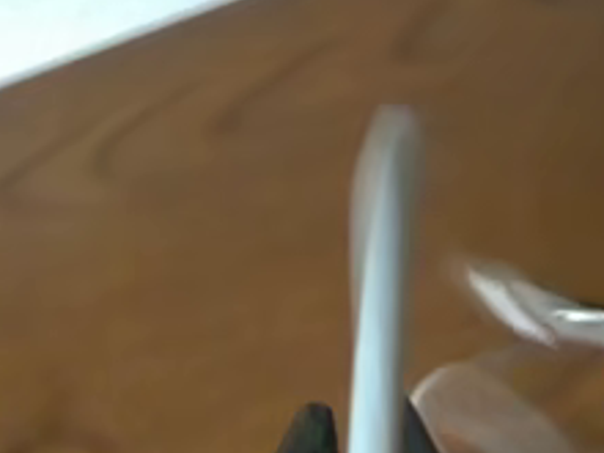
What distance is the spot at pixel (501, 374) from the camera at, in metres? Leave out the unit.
0.477

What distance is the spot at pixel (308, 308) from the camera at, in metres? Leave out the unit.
0.540

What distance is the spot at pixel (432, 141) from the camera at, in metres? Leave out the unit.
0.545

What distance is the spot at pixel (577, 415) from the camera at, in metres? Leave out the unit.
0.452

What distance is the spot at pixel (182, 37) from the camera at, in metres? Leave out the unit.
0.667

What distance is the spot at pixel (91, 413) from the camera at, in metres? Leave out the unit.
0.580

